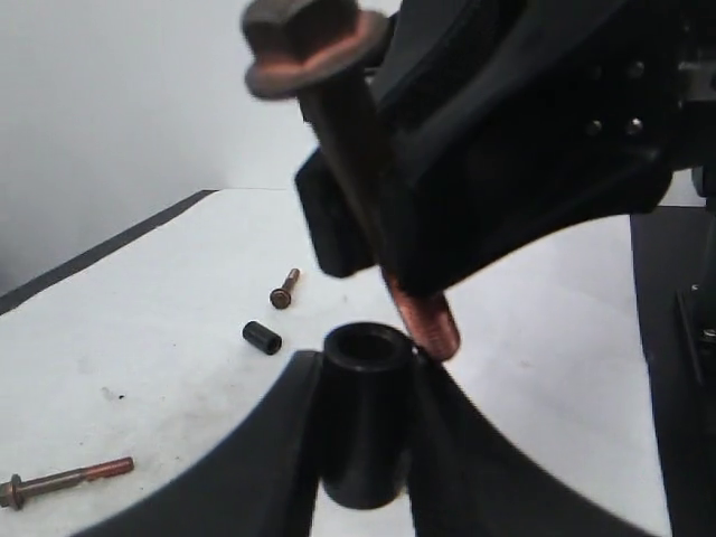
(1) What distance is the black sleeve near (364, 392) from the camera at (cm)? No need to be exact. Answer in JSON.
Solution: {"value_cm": 10}
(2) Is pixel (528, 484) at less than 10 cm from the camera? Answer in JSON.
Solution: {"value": true}
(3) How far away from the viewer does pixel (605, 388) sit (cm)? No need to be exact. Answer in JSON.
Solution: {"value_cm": 37}
